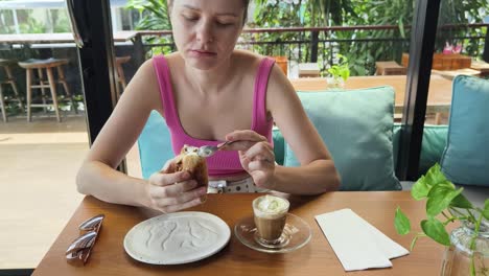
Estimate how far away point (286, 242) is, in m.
0.950
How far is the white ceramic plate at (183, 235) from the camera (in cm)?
93.4
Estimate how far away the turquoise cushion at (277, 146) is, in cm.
209.4
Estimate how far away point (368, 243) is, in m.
0.928
